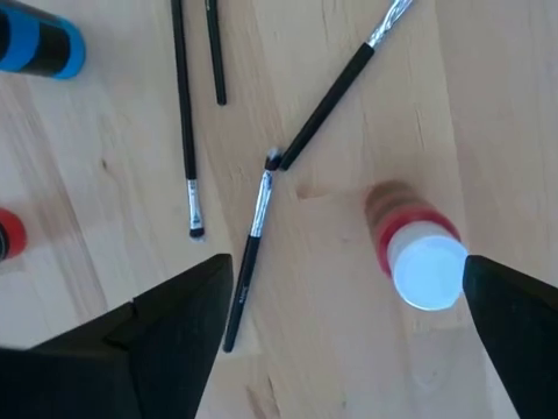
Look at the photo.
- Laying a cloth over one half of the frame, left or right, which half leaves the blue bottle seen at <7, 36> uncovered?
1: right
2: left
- 1
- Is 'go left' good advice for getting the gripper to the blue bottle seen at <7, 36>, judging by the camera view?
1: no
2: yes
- 2
